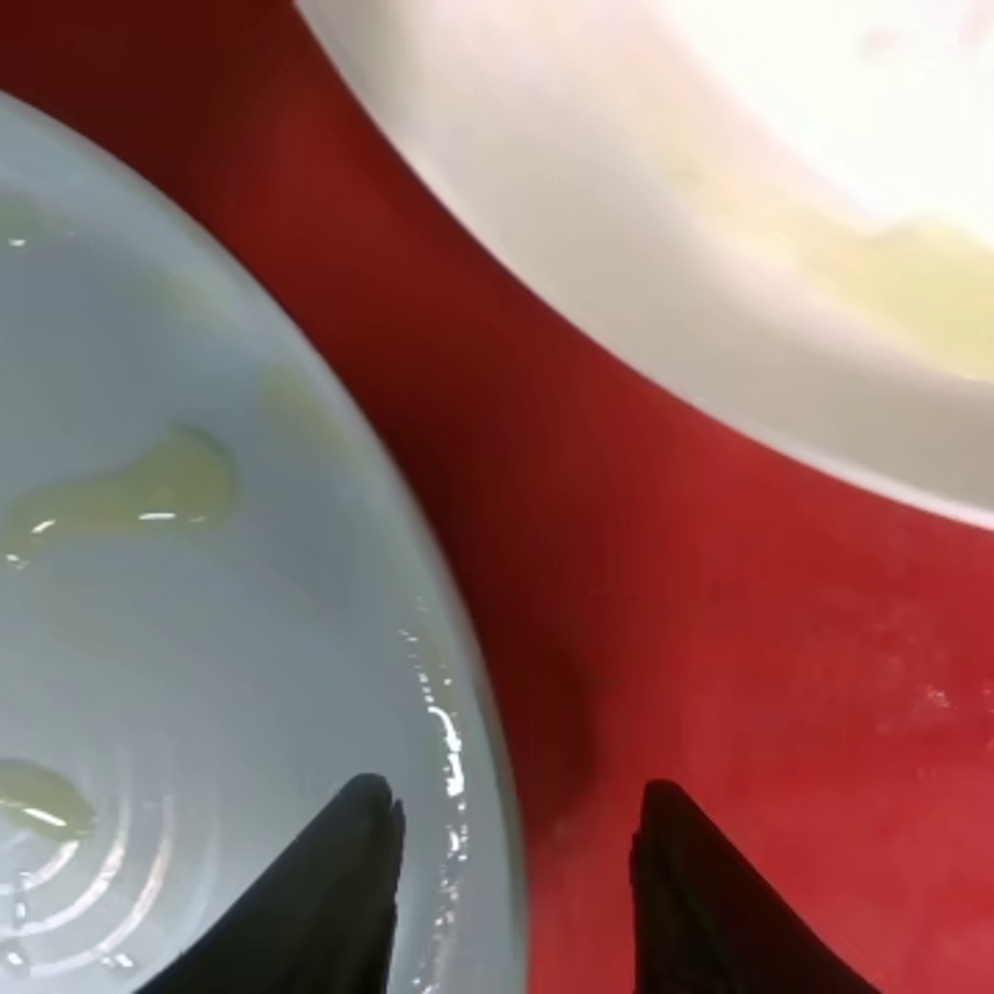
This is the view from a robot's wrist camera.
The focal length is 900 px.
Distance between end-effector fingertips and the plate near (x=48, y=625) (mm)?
66 millimeters.

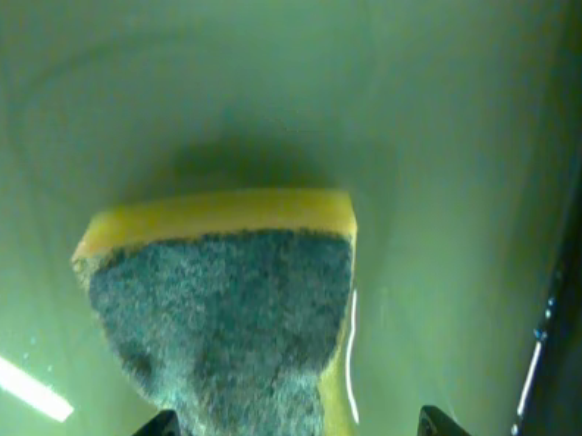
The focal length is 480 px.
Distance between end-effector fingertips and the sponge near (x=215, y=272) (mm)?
37 millimeters.

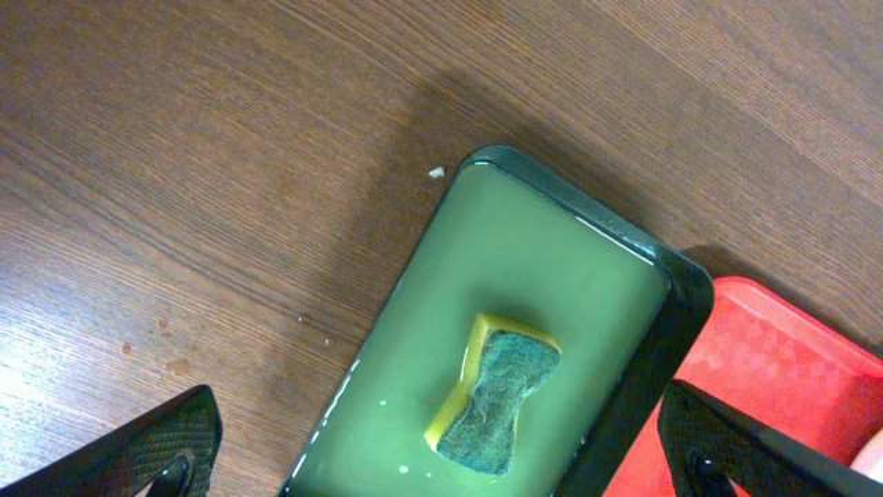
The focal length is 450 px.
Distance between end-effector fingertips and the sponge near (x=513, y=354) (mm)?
192 millimeters.

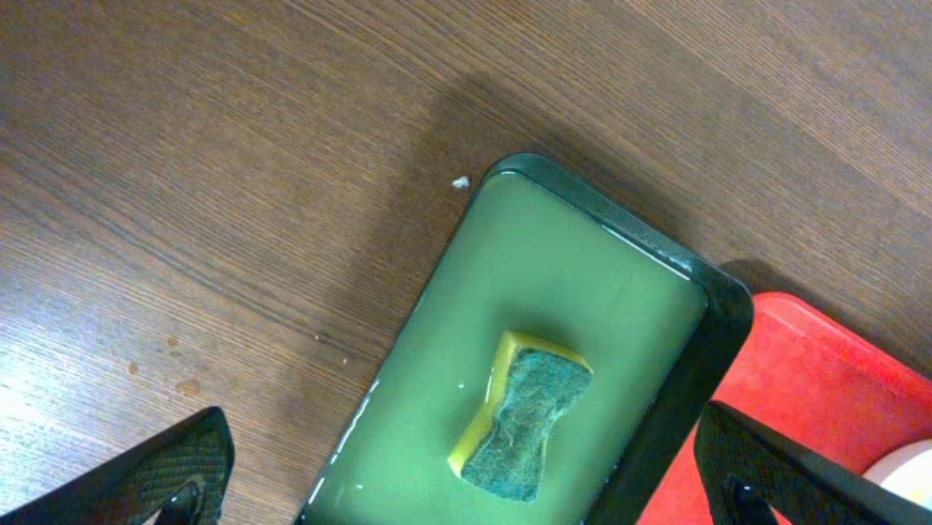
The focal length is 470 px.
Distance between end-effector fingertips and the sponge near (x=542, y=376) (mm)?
190 millimeters.

